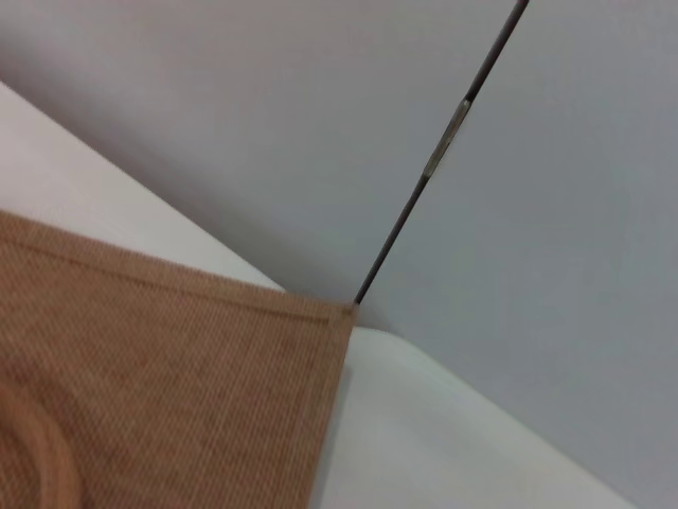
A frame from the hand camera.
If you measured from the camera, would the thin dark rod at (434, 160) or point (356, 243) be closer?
thin dark rod at (434, 160)
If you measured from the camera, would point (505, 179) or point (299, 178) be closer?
point (505, 179)
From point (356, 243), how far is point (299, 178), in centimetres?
5.0
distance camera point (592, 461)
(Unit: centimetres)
36.6
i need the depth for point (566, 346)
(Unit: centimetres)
33.5
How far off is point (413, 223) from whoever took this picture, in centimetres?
34.5
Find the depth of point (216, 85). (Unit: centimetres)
37.1
